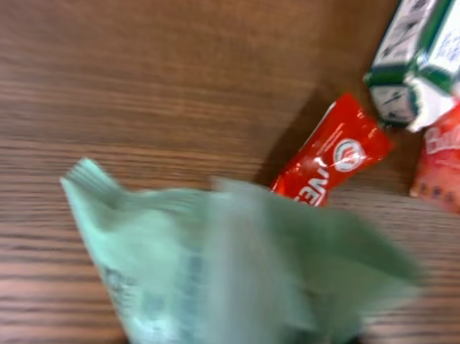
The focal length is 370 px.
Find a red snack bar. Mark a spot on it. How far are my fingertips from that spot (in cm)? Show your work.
Where the fingertips would meet: pixel (244, 327), depth ≈ 9.5 cm
Red snack bar: pixel (346, 144), depth ≈ 15.3 cm
Forward = object depth - fingertip depth = 15.3 - 9.5 = 5.8 cm
Right of the fingertips ≈ 4.2 cm
Down from the fingertips ≈ -5.6 cm
Straight-line distance = √(forward² + right² + down²) = √(5.8² + 4.2² + (-5.6)²) = 9.1 cm
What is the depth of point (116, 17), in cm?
13.4
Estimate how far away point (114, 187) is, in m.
0.149
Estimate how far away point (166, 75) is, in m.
0.144
